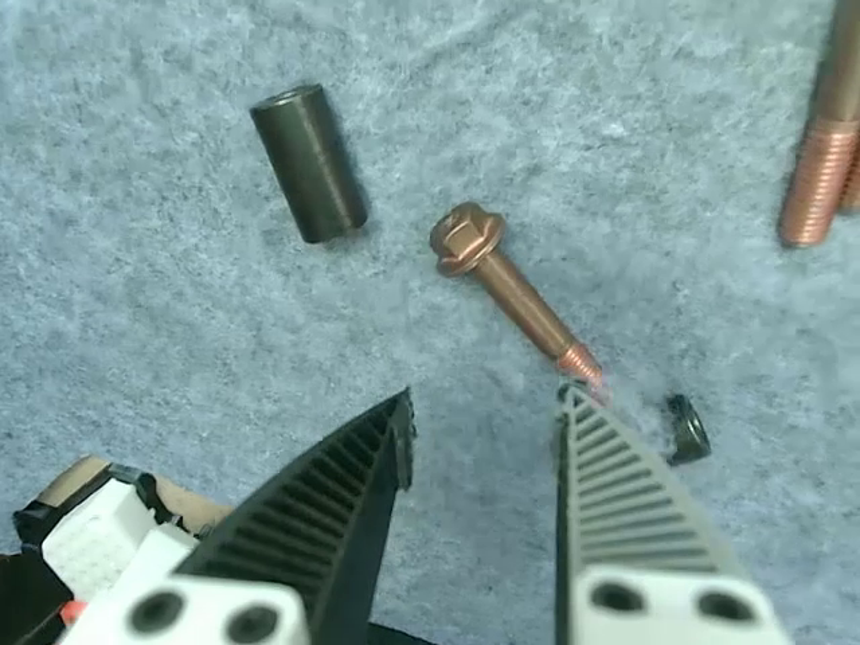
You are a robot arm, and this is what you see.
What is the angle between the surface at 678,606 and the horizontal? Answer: 78°
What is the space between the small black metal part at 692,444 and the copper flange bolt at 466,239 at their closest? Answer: 0.8 inches
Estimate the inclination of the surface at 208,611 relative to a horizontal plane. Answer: 78°
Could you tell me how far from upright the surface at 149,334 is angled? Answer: 90°
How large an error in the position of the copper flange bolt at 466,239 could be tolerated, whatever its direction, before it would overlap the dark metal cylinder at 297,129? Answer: 0.6 inches
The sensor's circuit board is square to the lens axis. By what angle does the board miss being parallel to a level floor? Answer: 33°
